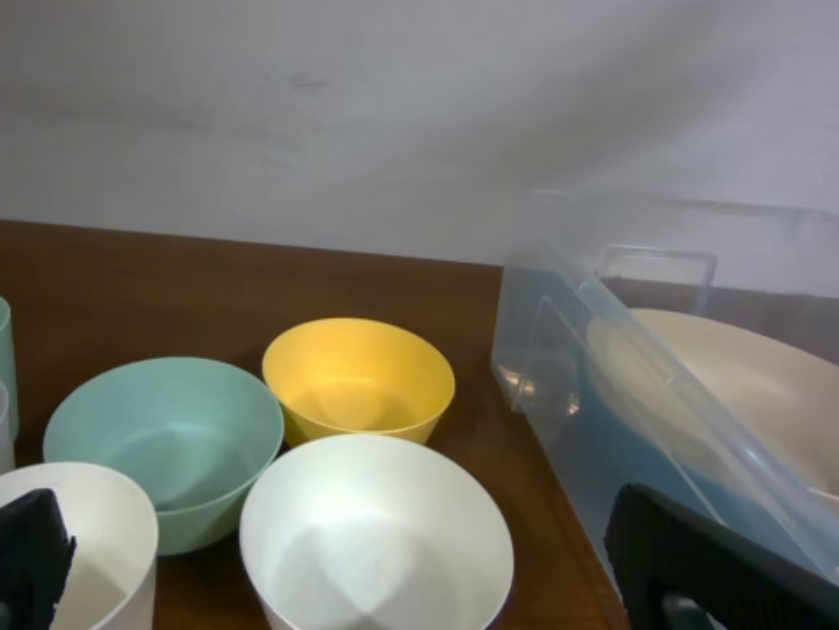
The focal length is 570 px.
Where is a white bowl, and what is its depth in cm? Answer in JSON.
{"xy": [380, 548], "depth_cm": 28.7}
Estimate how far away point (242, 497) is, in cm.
25.9
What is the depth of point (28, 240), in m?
0.577
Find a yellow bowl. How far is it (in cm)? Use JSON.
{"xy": [360, 378], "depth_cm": 41.0}
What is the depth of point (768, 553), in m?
0.069
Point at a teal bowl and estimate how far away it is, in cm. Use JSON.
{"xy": [173, 420], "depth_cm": 34.8}
